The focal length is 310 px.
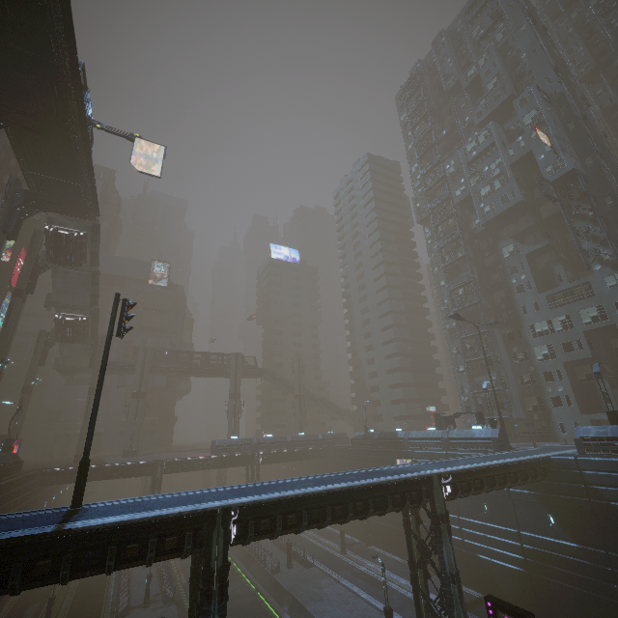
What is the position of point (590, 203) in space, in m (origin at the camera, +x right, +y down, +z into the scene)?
(31.83, -11.96, 34.94)

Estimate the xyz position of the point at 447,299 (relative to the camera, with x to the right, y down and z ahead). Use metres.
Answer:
(23.75, -1.57, 52.97)

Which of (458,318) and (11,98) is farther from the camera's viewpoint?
(458,318)

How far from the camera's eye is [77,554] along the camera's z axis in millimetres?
10969

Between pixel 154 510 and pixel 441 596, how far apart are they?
1828cm

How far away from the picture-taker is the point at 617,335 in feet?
120

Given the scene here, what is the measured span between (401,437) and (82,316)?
47.2 m

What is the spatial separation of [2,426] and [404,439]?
76346 mm

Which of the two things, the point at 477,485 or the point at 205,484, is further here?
the point at 205,484

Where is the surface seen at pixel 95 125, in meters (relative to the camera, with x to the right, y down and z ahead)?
(-18.58, -15.98, 26.84)

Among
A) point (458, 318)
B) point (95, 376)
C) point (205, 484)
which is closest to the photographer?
point (458, 318)

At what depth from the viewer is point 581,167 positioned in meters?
37.9

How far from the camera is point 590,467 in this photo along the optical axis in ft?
75.4

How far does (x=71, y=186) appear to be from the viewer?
30438 millimetres

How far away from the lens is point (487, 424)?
45250 millimetres

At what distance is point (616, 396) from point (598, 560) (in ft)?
66.8

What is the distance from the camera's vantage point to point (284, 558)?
38.8 metres

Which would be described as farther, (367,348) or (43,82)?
(367,348)

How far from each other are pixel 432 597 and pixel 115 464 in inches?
1509

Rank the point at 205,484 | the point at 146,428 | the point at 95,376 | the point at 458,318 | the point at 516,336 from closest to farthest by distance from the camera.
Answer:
the point at 458,318 < the point at 516,336 < the point at 95,376 < the point at 146,428 < the point at 205,484

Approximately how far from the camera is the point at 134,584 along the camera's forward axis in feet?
111

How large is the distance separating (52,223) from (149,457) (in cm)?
3501

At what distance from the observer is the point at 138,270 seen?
75.5 m
